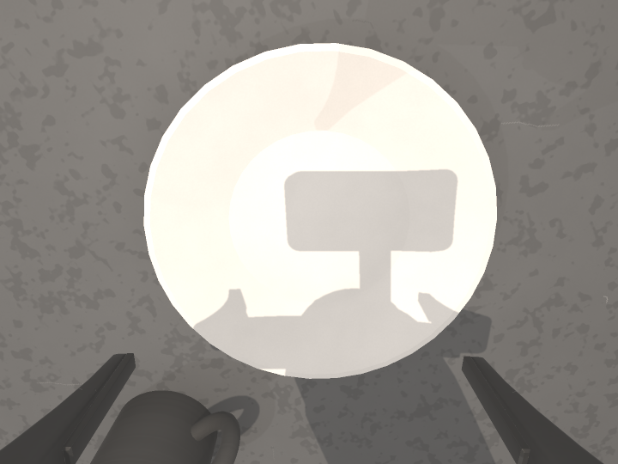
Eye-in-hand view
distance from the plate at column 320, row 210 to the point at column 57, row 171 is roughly 13.8 cm
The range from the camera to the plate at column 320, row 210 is 20.7 cm.
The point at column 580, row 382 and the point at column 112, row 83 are 32.2 cm apart.
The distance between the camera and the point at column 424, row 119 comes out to 17.9 cm.
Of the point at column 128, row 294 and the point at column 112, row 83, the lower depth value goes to the point at column 112, row 83.
